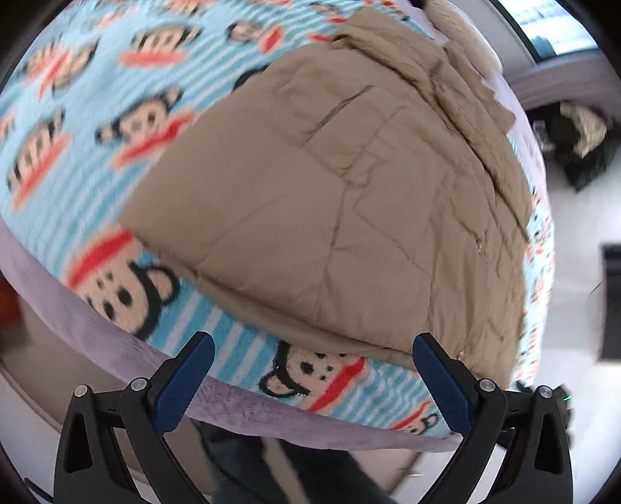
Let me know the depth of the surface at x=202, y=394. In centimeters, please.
roughly 12.3 centimeters
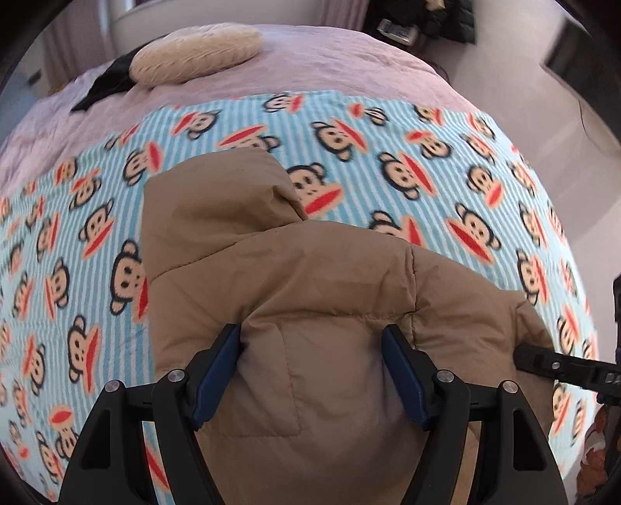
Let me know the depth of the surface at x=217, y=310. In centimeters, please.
roughly 12.9 centimeters
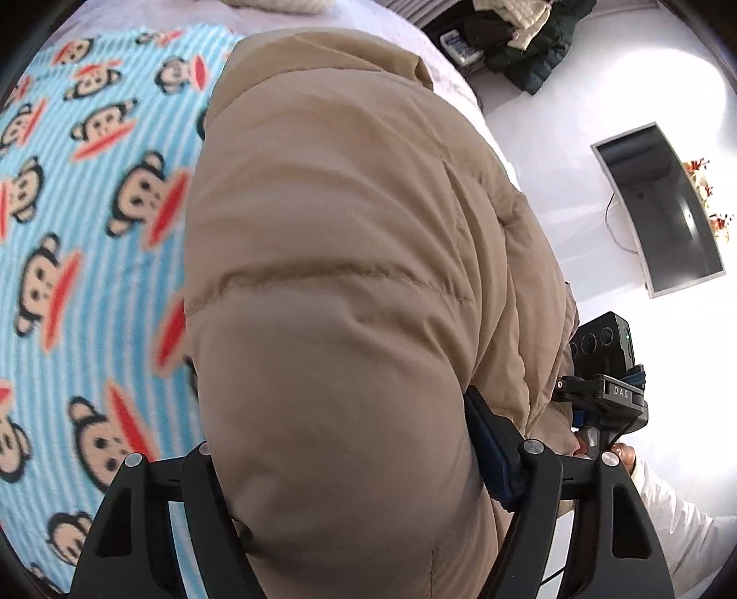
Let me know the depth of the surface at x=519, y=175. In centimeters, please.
roughly 124.3 centimeters
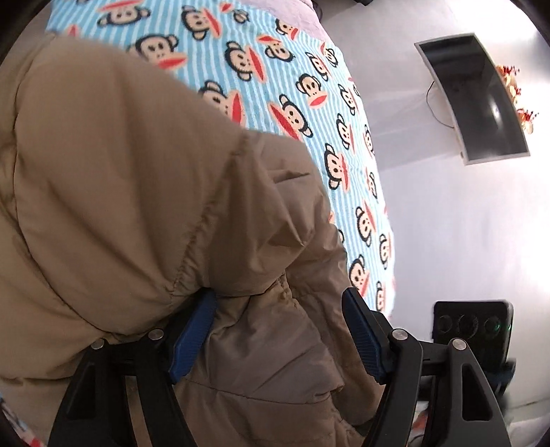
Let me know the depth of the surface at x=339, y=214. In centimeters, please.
roughly 40.0 centimeters
